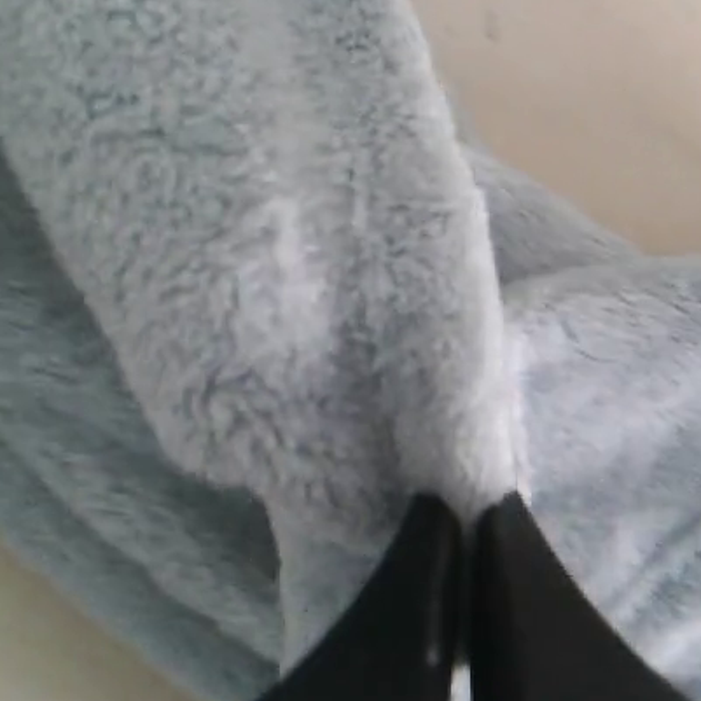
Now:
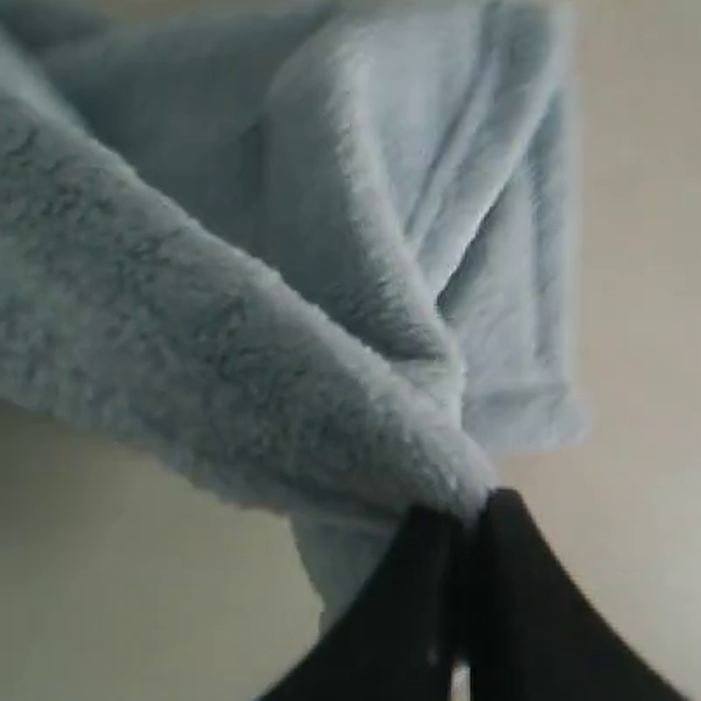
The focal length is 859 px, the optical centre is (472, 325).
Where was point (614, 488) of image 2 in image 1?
out of view
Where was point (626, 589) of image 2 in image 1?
out of view
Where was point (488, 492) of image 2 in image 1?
on the gripper
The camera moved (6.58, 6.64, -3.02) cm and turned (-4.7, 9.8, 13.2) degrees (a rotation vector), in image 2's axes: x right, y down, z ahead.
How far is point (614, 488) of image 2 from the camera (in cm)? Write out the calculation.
In image 1: out of view, so can't triangulate
Estimated depth ≈ 30.6 cm
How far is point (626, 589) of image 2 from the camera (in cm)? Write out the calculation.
In image 1: out of view, so can't triangulate
Estimated depth ≈ 30.7 cm
